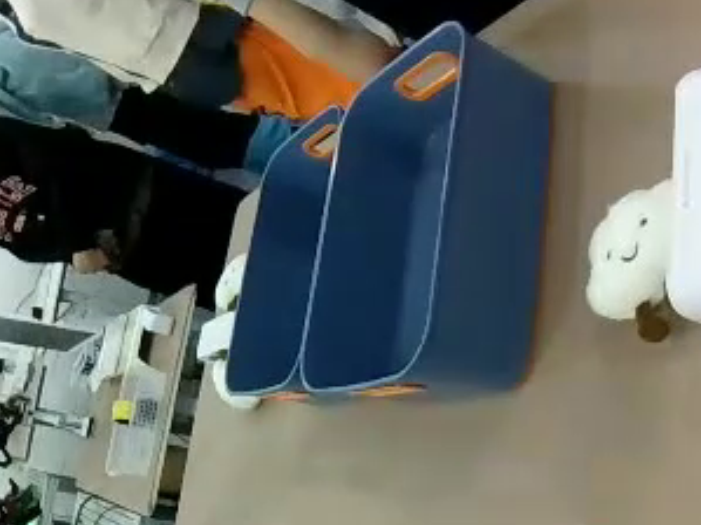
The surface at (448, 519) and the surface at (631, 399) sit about 19.7 cm from each other.
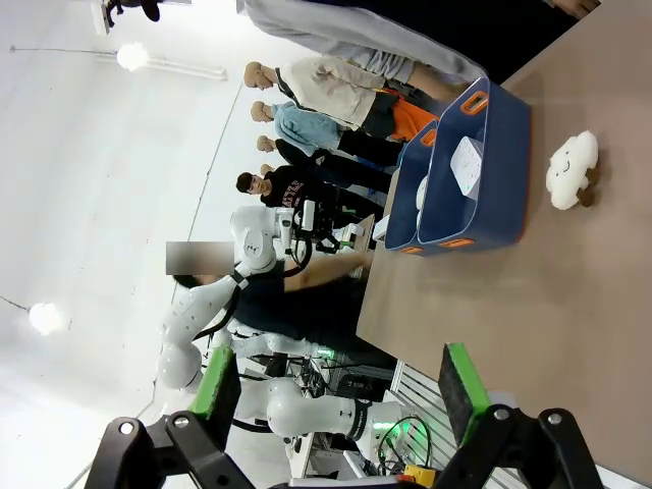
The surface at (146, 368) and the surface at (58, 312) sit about 135.7 cm from each other.
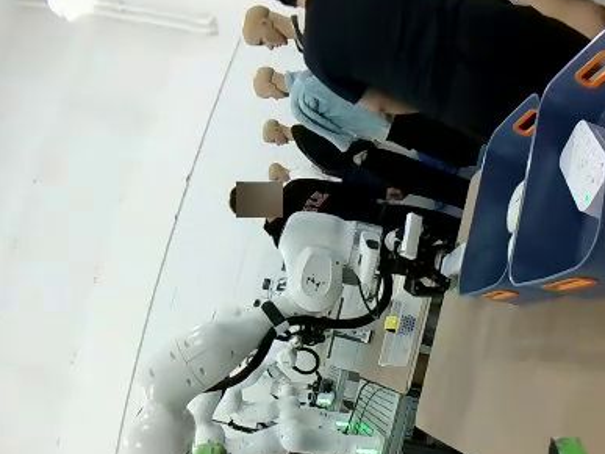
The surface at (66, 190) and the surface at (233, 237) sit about 148.1 cm from each other.
